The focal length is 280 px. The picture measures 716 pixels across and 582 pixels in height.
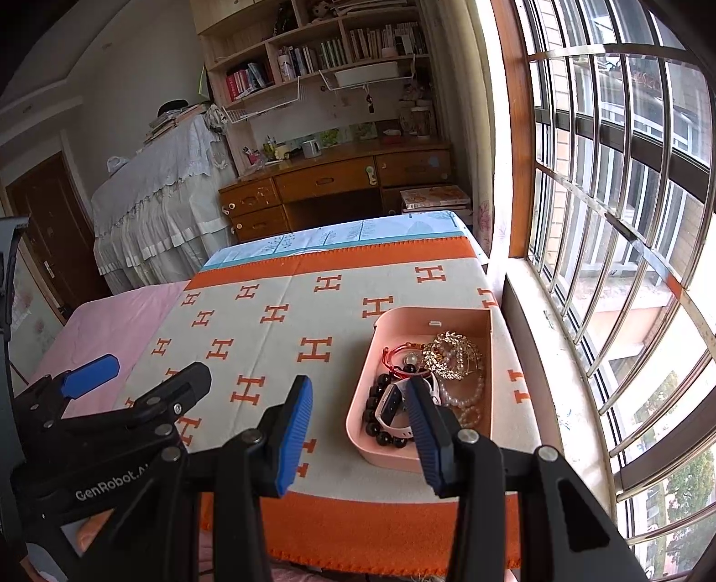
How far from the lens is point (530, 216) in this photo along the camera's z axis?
2.894 feet

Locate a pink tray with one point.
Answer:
(394,454)

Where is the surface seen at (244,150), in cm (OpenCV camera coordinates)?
(-69.5, -87.8, 146.7)

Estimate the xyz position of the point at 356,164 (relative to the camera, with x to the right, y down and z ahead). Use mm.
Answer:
(-8, -570, 1163)

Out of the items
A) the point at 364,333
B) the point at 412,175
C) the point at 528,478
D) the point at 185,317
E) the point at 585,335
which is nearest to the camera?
the point at 528,478

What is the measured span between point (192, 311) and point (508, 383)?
1.927ft

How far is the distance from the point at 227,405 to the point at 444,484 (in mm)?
340

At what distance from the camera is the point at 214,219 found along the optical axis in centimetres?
140.9

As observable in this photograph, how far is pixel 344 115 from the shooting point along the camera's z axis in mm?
1470

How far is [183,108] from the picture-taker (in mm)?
1225

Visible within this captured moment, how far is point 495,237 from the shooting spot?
0.79m

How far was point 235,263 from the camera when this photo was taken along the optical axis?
653 millimetres

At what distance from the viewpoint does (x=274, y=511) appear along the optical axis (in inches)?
7.93

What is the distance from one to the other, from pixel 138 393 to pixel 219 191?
123.4 cm

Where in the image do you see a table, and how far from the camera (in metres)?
[327, 528], 0.184 metres

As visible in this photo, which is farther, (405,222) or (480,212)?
(480,212)

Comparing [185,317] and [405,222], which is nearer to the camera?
[185,317]

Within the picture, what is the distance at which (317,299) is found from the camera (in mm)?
457

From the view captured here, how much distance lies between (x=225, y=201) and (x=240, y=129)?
534 millimetres
